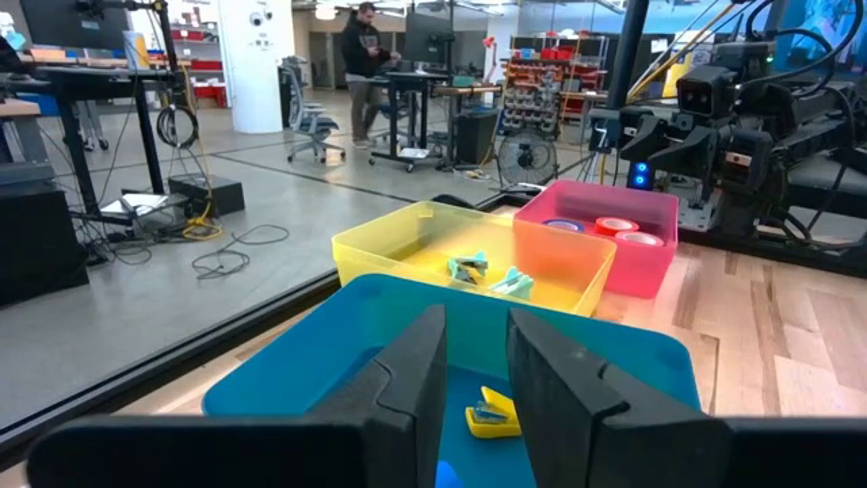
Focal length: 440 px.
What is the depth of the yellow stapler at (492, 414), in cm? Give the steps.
Actual span ≈ 3.4 cm
Opposite edges: (490, 389), (494, 437)
Span in the image = √((494 − 490)² + (437 − 389)²) = 48 px
Distance = focal length × actual span ÷ span in the image = 440 × 3.4 ÷ 48 = 31.2 cm
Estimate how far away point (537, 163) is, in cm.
437.4
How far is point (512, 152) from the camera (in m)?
4.472
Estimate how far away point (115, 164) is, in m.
3.976
